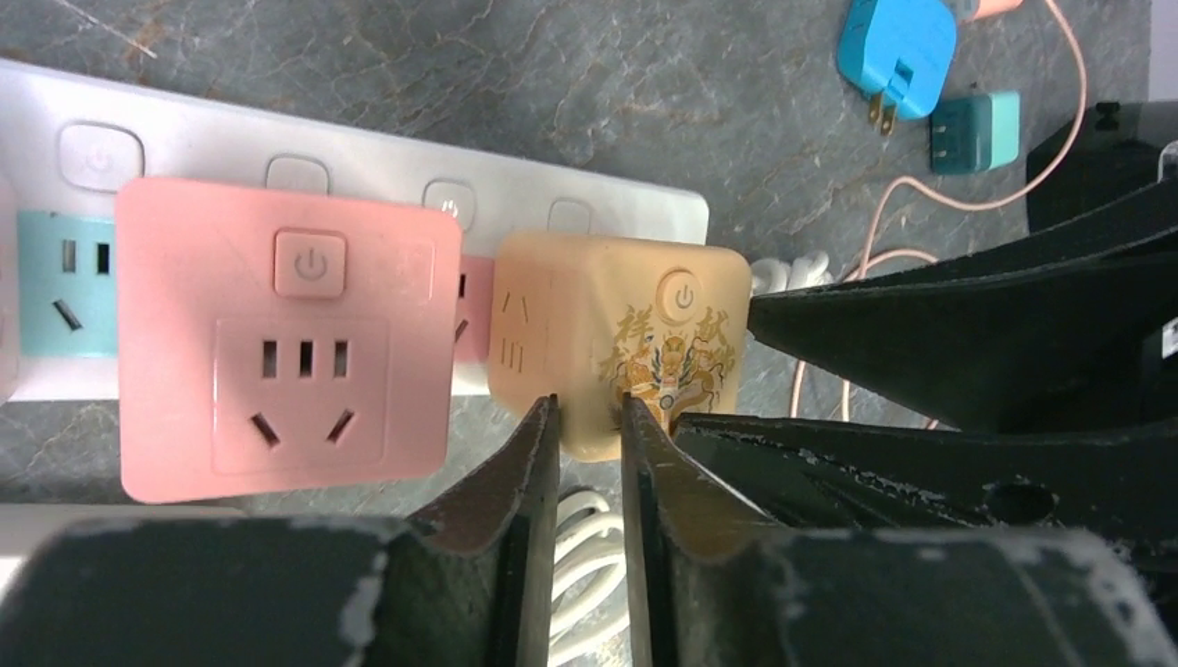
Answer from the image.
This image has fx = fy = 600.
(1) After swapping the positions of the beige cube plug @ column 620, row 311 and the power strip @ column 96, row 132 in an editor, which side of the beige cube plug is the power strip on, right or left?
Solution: Right
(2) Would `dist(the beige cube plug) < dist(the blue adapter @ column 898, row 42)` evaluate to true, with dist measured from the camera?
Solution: Yes
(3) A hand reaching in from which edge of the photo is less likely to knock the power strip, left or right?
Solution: Right
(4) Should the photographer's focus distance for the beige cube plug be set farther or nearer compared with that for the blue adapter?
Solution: Nearer
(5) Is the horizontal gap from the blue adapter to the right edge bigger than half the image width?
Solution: No
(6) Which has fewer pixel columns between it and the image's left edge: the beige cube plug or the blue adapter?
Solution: The beige cube plug
